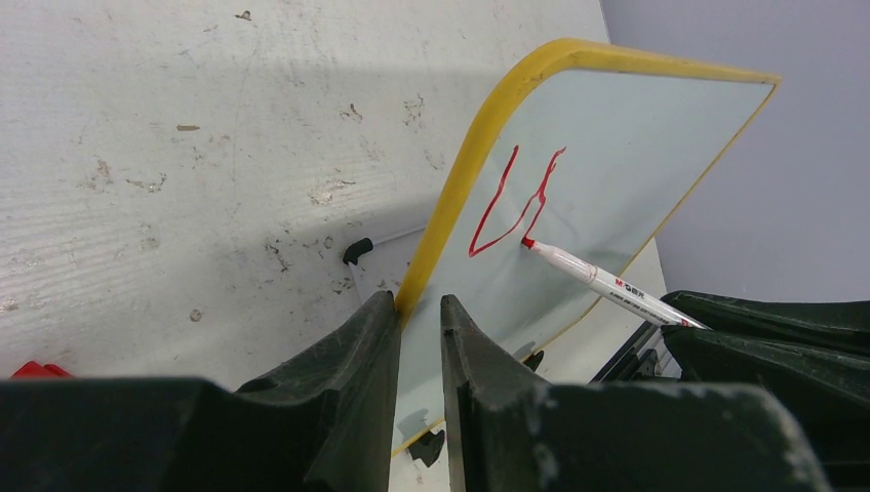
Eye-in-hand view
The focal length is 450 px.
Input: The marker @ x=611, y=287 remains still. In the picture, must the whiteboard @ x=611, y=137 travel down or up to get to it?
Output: down
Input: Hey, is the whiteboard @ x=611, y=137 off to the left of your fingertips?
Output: nope
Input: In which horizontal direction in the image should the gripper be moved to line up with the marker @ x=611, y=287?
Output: right
